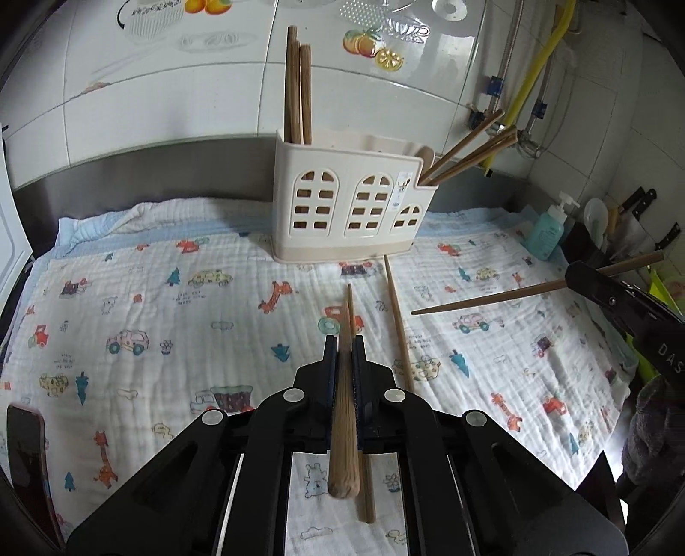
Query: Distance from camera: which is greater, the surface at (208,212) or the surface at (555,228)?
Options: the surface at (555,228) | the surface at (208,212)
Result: the surface at (555,228)
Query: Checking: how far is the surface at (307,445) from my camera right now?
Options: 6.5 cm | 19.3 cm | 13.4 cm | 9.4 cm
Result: 6.5 cm
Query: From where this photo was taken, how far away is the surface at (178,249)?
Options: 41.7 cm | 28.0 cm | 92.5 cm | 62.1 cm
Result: 28.0 cm
